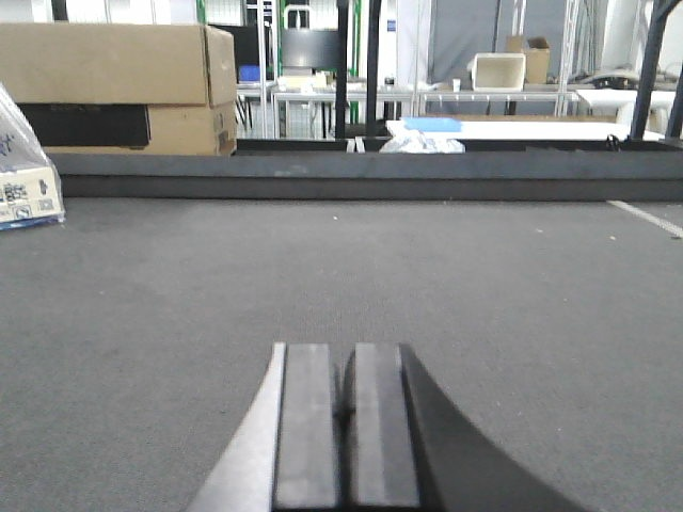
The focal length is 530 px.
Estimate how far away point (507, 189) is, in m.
0.899
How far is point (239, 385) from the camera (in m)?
0.403
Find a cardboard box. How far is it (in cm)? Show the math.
Location: (53, 63)
Edge pixels: (117, 103), (118, 25)
Span in the image = √((118 - 117)² + (103 - 25)²) = 78 px
Physical span ≈ 12.2 cm
Depth = focal length × physical span / span in the image = 530 × 12.2 / 78 = 82.9 cm
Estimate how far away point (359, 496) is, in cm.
7.6
